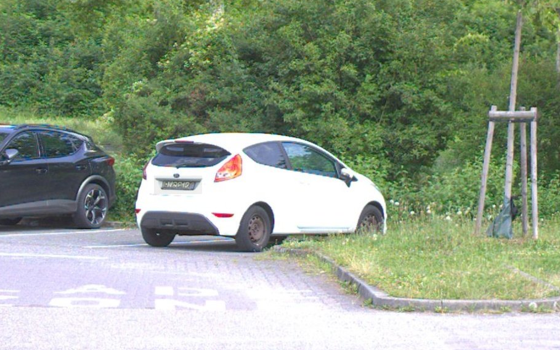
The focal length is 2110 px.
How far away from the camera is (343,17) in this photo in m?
35.7

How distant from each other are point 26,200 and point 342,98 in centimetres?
786

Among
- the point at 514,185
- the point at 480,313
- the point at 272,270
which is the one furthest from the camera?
the point at 514,185

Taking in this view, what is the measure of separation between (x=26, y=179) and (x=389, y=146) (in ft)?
25.3

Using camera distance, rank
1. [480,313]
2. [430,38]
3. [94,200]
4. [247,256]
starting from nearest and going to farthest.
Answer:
1. [480,313]
2. [247,256]
3. [94,200]
4. [430,38]

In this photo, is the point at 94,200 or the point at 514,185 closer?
the point at 514,185

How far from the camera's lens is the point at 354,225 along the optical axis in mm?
27114

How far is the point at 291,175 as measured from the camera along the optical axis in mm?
26102

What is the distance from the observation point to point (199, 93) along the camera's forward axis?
121ft

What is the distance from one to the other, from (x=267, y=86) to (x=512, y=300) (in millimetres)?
19613

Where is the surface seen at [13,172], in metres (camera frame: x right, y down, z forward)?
(-3.66, -0.03, 28.85)

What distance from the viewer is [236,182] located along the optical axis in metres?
25.5

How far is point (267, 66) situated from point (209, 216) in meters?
11.5

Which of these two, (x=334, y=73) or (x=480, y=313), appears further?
(x=334, y=73)

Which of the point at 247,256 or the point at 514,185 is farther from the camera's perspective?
the point at 514,185

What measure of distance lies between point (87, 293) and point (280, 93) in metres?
18.2

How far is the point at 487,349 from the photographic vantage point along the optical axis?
45.2 ft

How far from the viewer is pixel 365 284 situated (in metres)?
19.1

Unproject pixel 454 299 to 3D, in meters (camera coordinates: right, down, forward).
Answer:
(1.37, 0.97, 16.68)

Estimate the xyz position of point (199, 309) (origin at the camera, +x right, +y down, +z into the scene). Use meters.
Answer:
(-0.64, 1.05, 16.67)

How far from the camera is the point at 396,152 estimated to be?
35.3 m

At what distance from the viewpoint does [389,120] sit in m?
35.5

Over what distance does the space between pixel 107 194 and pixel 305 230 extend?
208 inches
